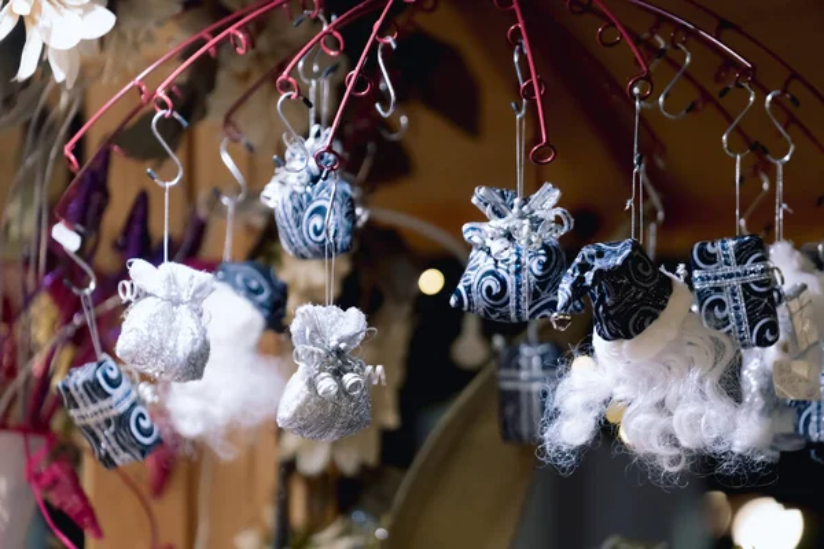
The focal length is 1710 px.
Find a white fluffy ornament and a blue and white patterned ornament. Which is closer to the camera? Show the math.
White fluffy ornament: at (228, 378), depth: about 80.8 cm
Blue and white patterned ornament: at (514, 255), depth: about 67.6 cm
Comparison: 67.6 < 80.8
Closer: blue and white patterned ornament
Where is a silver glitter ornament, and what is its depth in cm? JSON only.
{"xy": [323, 368], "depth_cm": 67.5}
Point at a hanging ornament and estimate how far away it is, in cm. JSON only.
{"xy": [644, 367], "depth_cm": 68.1}
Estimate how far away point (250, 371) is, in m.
0.81
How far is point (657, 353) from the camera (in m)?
0.68
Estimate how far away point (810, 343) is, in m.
0.70
